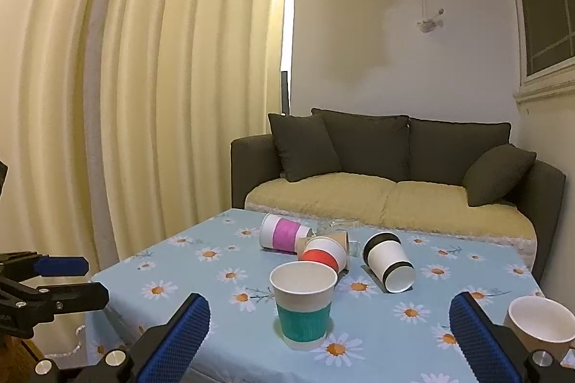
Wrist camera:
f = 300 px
Prompt: the spot where the beige mug @ (544, 324) is: what camera-relative move (left/right, up/down, forward/back) gets the black-banded white cup @ (383, 250) there?
Response: Right 16.6 centimeters; down 7.2 centimeters; back 21.5 centimeters.

Prompt: Based on the photo, is the black-banded white cup narrow enough to grip with fingers that open to 9 centimeters? Answer yes or no.
Response: Yes.

